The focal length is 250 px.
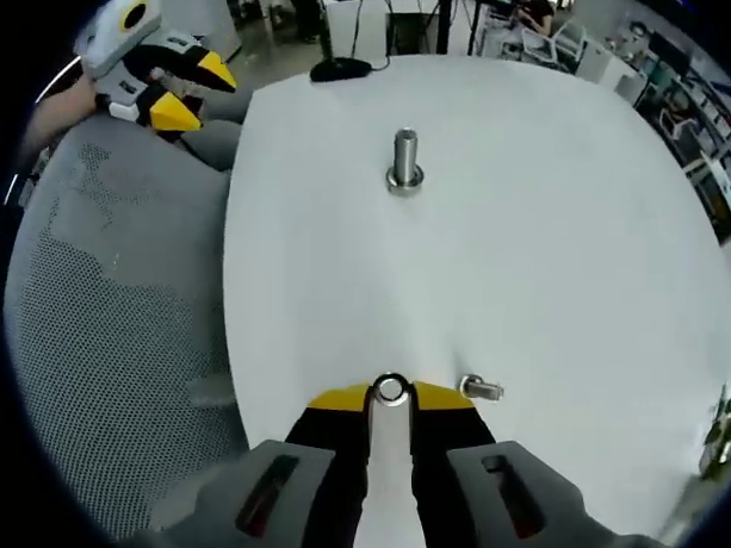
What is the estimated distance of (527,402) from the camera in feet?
0.511

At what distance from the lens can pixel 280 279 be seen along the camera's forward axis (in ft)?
0.715

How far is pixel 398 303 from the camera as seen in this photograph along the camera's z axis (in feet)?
0.654

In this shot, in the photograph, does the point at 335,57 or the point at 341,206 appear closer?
the point at 341,206

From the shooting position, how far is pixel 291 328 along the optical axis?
0.201 m

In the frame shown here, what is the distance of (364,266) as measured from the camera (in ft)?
0.701

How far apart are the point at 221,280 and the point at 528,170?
0.372 m

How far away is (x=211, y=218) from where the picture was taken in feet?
0.824

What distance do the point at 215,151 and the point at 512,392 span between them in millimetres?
924

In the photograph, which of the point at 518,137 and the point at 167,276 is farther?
the point at 518,137

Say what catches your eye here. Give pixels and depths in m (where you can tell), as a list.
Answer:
- broad white tabletop (555, 226): 0.208 m
- upright silver threaded stud (404, 161): 0.200 m
- short silver bolt (481, 391): 0.134 m
- grey chair seat (113, 335)
- small ring-shaped washer (390, 391)

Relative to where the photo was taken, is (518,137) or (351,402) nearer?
(351,402)

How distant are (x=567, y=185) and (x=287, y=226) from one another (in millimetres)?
332

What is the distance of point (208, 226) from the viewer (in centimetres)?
24.6

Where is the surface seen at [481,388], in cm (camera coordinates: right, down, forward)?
(7.1, 7.2, 13.4)

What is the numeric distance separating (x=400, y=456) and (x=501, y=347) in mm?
119

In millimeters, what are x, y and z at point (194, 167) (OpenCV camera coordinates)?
(-211, -128, 236)

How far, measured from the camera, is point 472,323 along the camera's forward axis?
0.611ft
